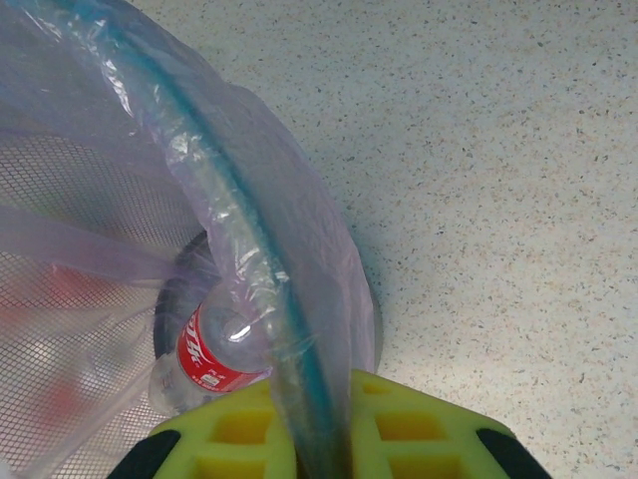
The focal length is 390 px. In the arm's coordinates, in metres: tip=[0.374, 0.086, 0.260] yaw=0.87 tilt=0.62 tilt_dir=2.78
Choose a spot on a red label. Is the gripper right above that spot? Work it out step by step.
Red label: pixel (197, 361)
Going straight down, the gripper lands at: (393, 317)
Offset right in the picture ≈ -0.107 m
Offset up in the picture ≈ -0.019 m
Picture right, in the arm's axes = (cos(yaw), sin(yaw)) = (cos(0.87), sin(0.87)) = (0.645, 0.764)
Picture up, in the arm's axes = (-sin(yaw), cos(yaw)) = (-0.764, 0.645)
Move = offset right * picture right + offset up * picture up = -0.107 * (0.645, 0.764) + (-0.019) * (-0.764, 0.645) = (-0.054, -0.094) m
Goal = tip + move = (0.374, 0.086) + (-0.054, -0.094) = (0.320, -0.008) m
Length of the move = sqrt((-0.054)^2 + (-0.094)^2) = 0.108 m
Lined up (within 0.02 m)? 0.108 >= 0.02, so no
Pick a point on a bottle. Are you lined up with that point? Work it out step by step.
Bottle: pixel (217, 358)
Going straight down, the gripper lands at: (393, 317)
Offset right in the picture ≈ -0.091 m
Offset up in the picture ≈ -0.015 m
Picture right, in the arm's axes = (cos(yaw), sin(yaw)) = (cos(0.87), sin(0.87)) = (0.645, 0.764)
Picture up, in the arm's axes = (-sin(yaw), cos(yaw)) = (-0.764, 0.645)
Move = offset right * picture right + offset up * picture up = -0.091 * (0.645, 0.764) + (-0.015) * (-0.764, 0.645) = (-0.047, -0.079) m
Goal = tip + move = (0.374, 0.086) + (-0.047, -0.079) = (0.327, 0.007) m
Length of the move = sqrt((-0.047)^2 + (-0.079)^2) = 0.092 m
Lined up (within 0.02 m)? 0.092 >= 0.02, so no
